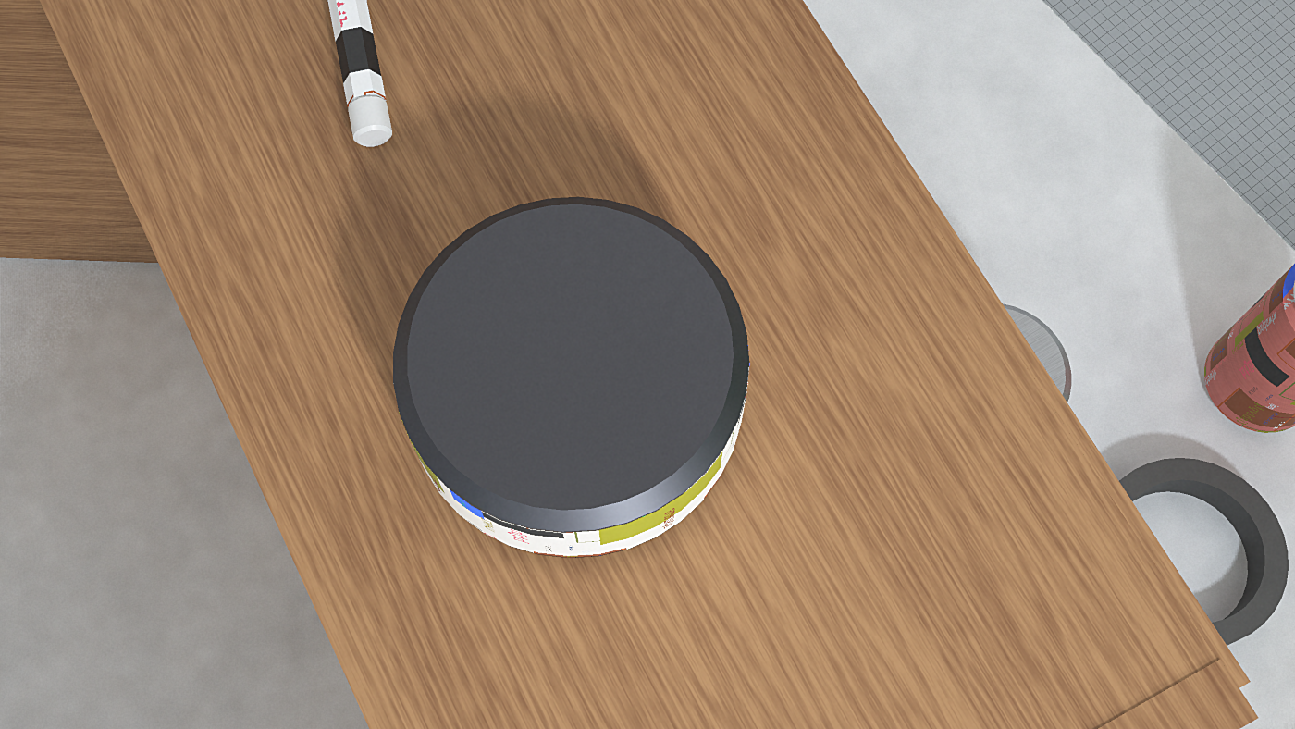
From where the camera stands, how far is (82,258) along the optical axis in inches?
33.79

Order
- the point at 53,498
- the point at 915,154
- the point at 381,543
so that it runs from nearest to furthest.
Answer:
the point at 381,543, the point at 53,498, the point at 915,154

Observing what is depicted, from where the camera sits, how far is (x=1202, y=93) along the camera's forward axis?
184.9cm

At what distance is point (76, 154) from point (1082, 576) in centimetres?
55.5

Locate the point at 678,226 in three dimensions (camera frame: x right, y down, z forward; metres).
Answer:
(0.008, -0.037, 0.404)

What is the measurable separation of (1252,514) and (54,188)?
0.645 m

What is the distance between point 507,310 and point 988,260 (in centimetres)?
55.7

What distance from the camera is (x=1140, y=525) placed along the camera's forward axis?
0.376 meters

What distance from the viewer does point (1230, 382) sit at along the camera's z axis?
2.629 ft

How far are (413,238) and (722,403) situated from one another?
4.15 inches

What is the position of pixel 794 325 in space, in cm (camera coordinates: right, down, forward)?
(3.8, -1.0, 39.4)

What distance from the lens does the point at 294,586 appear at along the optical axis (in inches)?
31.45

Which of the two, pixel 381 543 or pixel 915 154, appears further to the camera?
pixel 915 154

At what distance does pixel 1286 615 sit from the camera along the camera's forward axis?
2.603ft

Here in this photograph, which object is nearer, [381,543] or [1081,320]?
[381,543]

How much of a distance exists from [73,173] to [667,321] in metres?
0.504

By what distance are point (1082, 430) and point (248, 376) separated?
215 millimetres

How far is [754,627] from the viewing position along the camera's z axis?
367 mm

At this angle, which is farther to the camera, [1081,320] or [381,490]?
[1081,320]

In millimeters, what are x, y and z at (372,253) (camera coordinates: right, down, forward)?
(-73, -30, 401)

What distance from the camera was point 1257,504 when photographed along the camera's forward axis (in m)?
0.789

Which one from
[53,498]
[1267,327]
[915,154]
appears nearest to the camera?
[1267,327]

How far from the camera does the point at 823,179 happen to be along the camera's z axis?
0.409m
